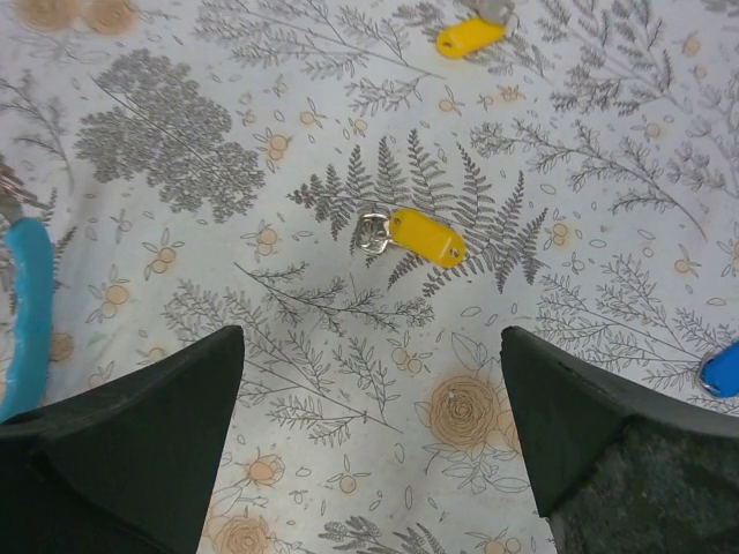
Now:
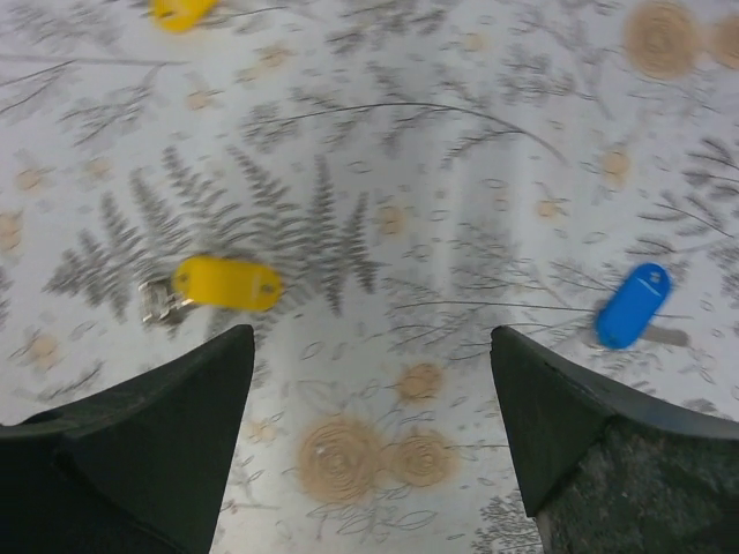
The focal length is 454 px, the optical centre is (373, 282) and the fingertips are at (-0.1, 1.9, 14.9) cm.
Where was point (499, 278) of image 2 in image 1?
[632, 307]
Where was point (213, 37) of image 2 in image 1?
[469, 68]
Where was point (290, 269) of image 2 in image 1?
[474, 244]
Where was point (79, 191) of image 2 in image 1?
[340, 137]
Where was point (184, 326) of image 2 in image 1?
[380, 258]
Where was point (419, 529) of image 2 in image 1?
[511, 494]
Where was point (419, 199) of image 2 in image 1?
[586, 226]
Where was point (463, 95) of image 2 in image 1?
[639, 164]
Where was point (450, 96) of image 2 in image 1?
[629, 162]
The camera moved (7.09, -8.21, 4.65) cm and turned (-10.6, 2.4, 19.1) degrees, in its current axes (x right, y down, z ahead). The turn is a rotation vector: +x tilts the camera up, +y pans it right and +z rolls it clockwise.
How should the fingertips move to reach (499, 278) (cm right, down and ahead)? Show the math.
Same point in image 1: (632, 307)
Lens distortion: small
With the camera's turn undone = (632, 307) rotated by (10.6, -2.4, -19.1) degrees = (594, 141)
Parallax in y = 141 − 278 = -137 px
Pixels from centre = 141 − 282 = -141 px
Depth = (focal length × move down − pixels from centre × move ahead) ÷ parallax = (454 × (-8.21) − (-141) × 4.65) ÷ (-137) = (-3727.34 − (-655.65)) ÷ (-137) = -3071.69 ÷ (-137) = 22.4 cm
Right of the camera = (x − centre x) × depth ÷ focal length = (499 − 373) × 22.4 ÷ 454 = 6.2 cm
Down from the camera = (y − centre y) × depth ÷ focal length = (278 − 282) × 22.4 ÷ 454 = -0.2 cm
From the fingertips = (right, down, depth) − fingertips = (6.2, -0.2, 22.4) − (-0.1, 1.9, 14.9) = (6.3, -2.1, 7.5) cm
If I closed now, would that point be between the fingertips? no
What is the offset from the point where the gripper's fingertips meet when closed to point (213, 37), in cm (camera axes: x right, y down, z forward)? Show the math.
Same point in image 1: (469, 68)
Lens distortion: small
With the camera's turn undone = (469, 68) rotated by (10.6, -2.4, -19.1) degrees = (361, -63)
Parallax in x = 361 − 213 = 148 px
Pixels from centre = 361 − 373 = -12 px
Depth = (focal length × move right − pixels from centre × move ahead) ÷ parallax = (454 × 7.09 − (-12) × 4.65) ÷ 148 = (3218.86 − (-55.8)) ÷ 148 = 3274.66 ÷ 148 = 22.1 cm
Right of the camera ≈ -8.0 cm
Down from the camera ≈ -12.0 cm
From the fingertips = (right, down, depth) − fingertips = (-8.0, -12.0, 22.1) − (-0.1, 1.9, 14.9) = (-7.9, -13.9, 7.2) cm
If I closed now, would that point be between the fingertips? no
